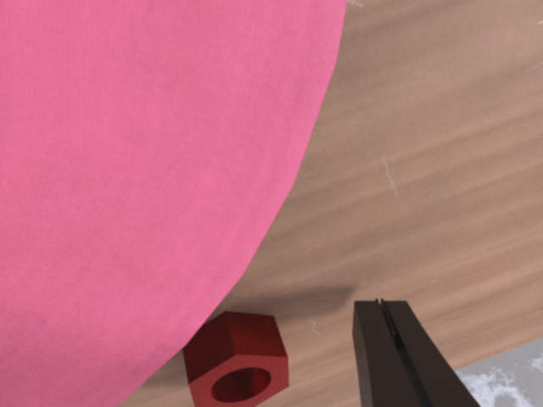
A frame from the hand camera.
Question: depth from camera for the nut at [232, 352]
Answer: 12.7 cm.

Question: the depth at the spot at [166, 253]?
Answer: 9.3 cm.

Question: Which has the larger distance to the camera, the spot at [377, 281] or the spot at [322, 401]?
Answer: The spot at [322, 401].

